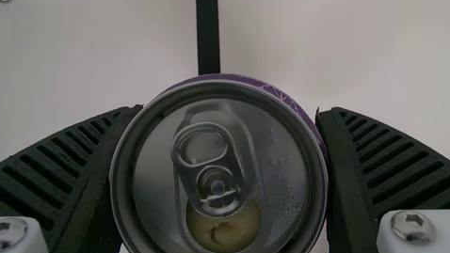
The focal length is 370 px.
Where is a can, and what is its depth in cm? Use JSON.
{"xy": [219, 176], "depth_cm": 8.8}
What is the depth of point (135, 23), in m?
0.30
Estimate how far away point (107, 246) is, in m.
0.09
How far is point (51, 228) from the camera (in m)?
0.07
